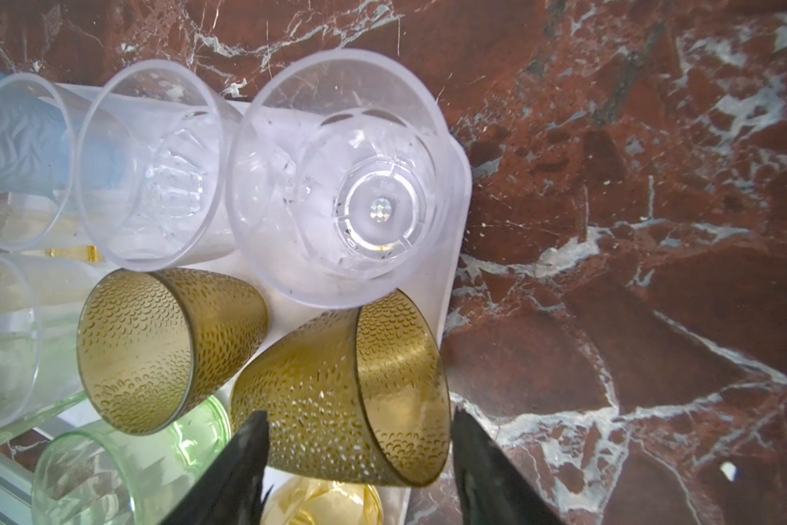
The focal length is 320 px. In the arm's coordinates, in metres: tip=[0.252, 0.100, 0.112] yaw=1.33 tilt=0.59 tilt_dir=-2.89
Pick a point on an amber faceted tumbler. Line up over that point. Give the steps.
Amber faceted tumbler: at (347, 443)
Where the gripper would land: (363, 408)
Offset right in the picture ≈ -0.006 m
Offset up in the picture ≈ -0.013 m
Picture right, in the arm's axes = (cos(yaw), sin(yaw)) = (cos(1.33), sin(1.33)) = (0.238, 0.971)
Picture up, in the arm's axes = (-sin(yaw), cos(yaw)) = (-0.971, 0.238)
Move = offset right · picture right + offset up · picture up = -0.006 · (0.238, 0.971) + (-0.013) · (-0.971, 0.238) = (0.011, -0.009) m
Target = tip + move = (0.252, 0.100) + (0.011, -0.009) = (0.263, 0.091) m
Length of the move = √(0.011² + (-0.009)²) = 0.014 m
Lined up before moving (within 0.02 m)? 0.014 < 0.02, so yes
